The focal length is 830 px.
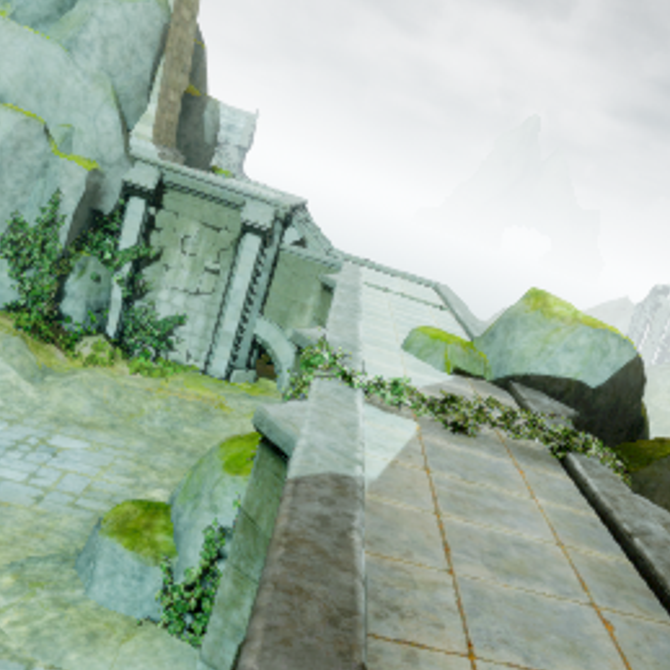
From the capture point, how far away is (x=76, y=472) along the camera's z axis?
1886 cm

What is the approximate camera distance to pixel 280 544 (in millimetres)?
5828

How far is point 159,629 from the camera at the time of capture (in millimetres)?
13177

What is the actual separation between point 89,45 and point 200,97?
5.46 m

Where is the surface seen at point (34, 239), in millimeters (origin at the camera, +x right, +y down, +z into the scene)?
(-8046, -2478, 26075)

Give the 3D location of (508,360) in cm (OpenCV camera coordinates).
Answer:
(336, 53, 1553)

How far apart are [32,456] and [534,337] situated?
10964 mm

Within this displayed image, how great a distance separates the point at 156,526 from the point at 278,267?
15.6 meters

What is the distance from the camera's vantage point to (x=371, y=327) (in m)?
18.1

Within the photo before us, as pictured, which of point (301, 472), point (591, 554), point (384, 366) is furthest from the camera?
point (384, 366)

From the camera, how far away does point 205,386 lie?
27344 mm

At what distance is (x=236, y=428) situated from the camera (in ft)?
80.3

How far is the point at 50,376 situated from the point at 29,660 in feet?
44.2

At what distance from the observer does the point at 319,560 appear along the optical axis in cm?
573

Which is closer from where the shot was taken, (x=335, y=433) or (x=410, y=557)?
(x=410, y=557)

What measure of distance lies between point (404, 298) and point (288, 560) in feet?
66.2

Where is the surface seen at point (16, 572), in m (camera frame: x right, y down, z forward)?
(-4.81, 3.82, 14.01)

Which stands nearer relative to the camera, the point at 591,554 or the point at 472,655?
the point at 472,655

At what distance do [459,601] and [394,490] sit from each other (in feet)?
7.20

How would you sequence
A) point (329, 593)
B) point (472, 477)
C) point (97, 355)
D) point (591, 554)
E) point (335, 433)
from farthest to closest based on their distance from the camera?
point (97, 355)
point (472, 477)
point (335, 433)
point (591, 554)
point (329, 593)

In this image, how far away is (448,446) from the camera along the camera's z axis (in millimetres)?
10418

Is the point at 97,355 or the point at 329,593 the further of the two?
the point at 97,355

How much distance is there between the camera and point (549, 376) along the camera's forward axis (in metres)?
15.0
